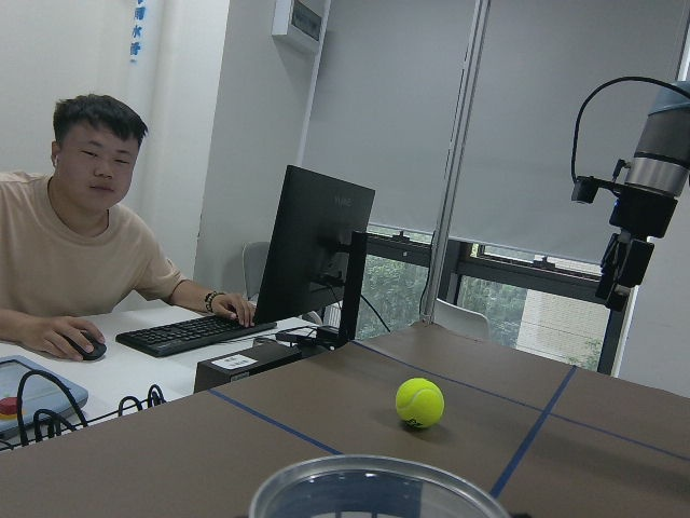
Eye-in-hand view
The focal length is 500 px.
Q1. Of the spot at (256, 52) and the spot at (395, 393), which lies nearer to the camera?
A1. spot at (395, 393)

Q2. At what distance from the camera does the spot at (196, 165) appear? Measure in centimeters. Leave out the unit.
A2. 226.5

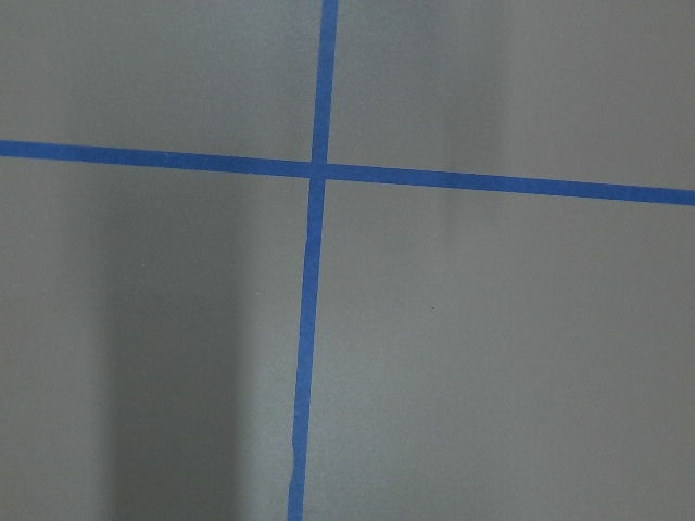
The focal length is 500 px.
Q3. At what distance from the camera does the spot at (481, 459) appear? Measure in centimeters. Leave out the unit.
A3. 34.3

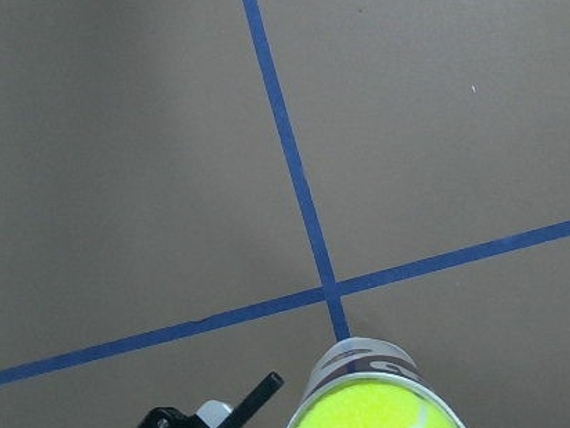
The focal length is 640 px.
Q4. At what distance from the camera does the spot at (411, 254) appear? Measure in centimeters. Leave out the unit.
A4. 43.9

